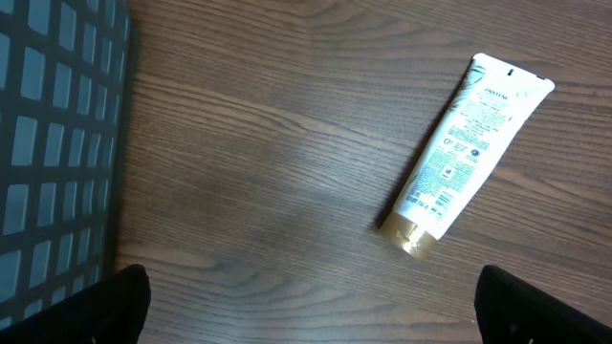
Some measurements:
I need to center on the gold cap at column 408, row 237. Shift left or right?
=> Right.
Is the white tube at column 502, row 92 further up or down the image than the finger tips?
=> Up.
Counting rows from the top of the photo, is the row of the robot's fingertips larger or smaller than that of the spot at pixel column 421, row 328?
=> Smaller.
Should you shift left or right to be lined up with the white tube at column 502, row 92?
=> Right.
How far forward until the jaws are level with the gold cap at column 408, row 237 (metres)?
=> Around 0.147 m.
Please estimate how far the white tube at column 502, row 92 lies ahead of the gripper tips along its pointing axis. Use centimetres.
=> Around 22.3 cm.
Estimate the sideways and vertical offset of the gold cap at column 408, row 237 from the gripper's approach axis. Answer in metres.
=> Right by 0.089 m, down by 0.097 m.
